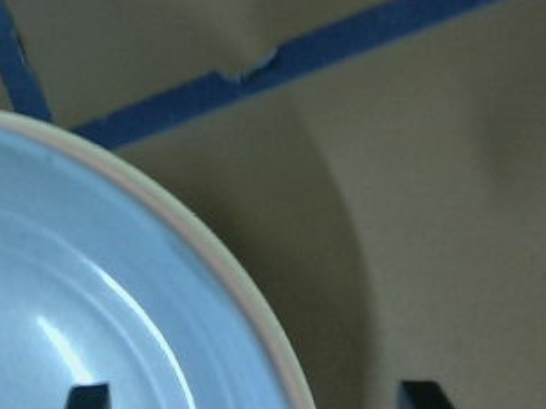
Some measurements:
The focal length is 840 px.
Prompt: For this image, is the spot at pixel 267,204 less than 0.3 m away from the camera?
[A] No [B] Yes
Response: [B]

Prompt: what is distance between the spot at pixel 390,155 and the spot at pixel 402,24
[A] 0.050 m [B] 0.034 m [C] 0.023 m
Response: [B]

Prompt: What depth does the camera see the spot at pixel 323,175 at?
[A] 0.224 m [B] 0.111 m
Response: [A]

